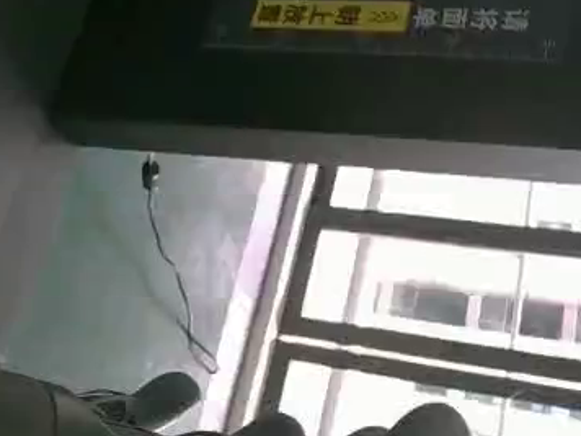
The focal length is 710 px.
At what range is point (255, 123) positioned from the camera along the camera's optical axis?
0.34 m

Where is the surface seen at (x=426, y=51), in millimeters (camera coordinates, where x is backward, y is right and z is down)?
(-331, 63, -77)

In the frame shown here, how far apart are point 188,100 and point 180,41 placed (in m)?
0.04

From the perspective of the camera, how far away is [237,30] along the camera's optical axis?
0.37 meters

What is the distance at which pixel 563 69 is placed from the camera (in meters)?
0.31

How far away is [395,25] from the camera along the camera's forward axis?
0.34m

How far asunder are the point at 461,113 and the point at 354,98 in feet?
0.16

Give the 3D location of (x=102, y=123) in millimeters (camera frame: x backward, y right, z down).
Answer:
(-376, -100, -50)

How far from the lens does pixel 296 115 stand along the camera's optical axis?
0.34 metres

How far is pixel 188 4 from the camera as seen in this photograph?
0.39m

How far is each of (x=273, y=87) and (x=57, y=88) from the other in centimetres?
12.7

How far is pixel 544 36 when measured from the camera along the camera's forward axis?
31.5 cm

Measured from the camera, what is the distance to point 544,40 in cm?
31.4

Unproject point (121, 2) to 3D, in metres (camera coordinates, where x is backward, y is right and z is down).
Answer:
(-0.403, -0.096, -0.122)

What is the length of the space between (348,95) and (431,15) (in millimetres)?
55

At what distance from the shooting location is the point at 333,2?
35.8 centimetres
